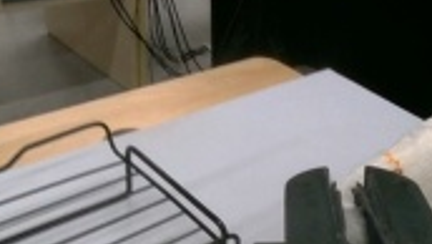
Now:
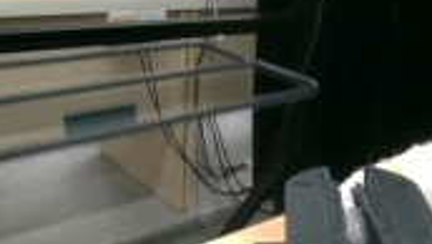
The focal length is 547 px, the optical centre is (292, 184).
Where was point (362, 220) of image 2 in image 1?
on the gripper
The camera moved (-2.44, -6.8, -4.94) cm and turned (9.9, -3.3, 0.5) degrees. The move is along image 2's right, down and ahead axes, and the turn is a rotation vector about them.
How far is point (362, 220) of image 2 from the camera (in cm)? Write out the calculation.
In image 1: it moves with the camera, so can't triangulate
Depth by eye ≈ 9.7 cm
